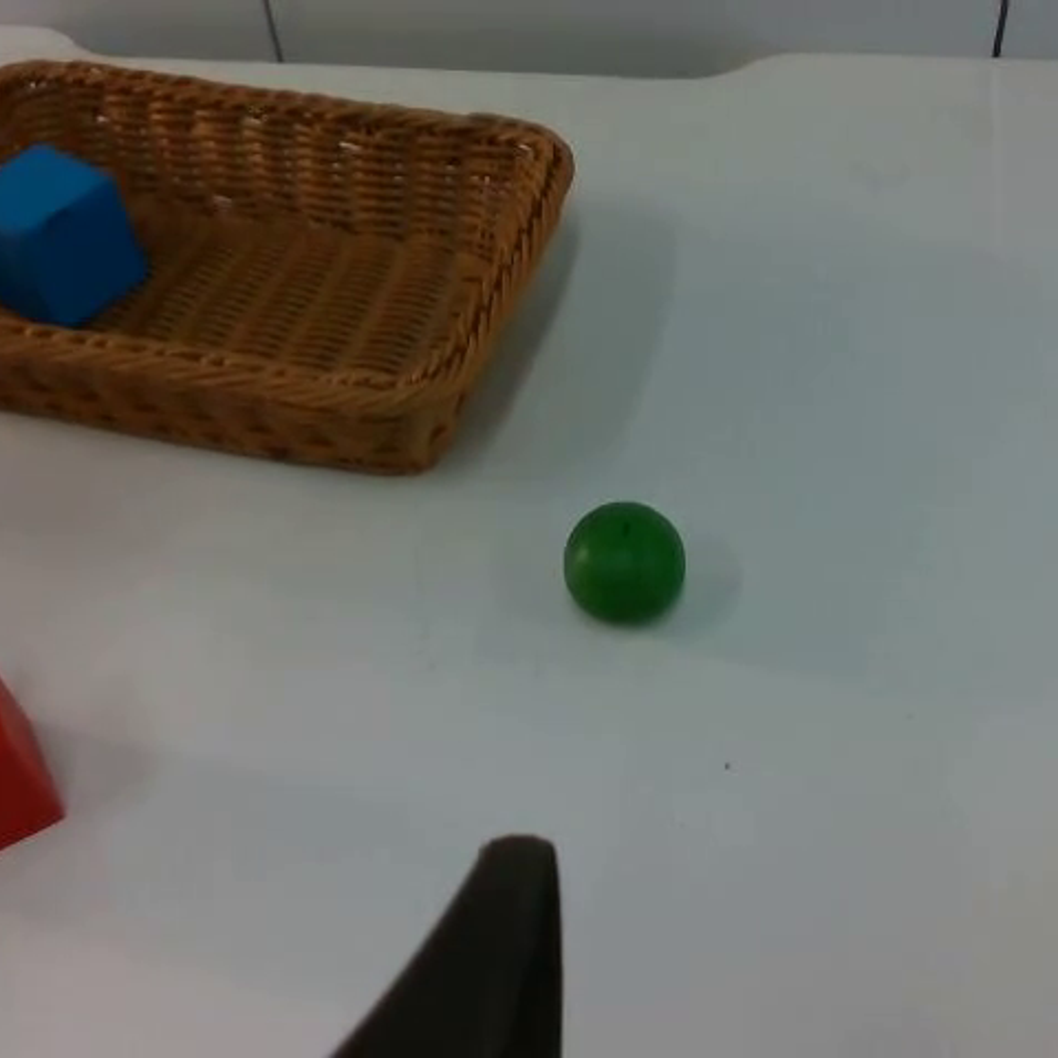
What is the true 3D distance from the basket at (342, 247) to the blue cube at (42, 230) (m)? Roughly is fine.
0.13m
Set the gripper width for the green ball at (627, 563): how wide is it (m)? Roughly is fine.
0.04m
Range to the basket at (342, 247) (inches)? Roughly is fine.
24in
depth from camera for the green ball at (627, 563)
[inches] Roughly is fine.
18in
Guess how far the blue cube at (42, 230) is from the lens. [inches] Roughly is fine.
21in
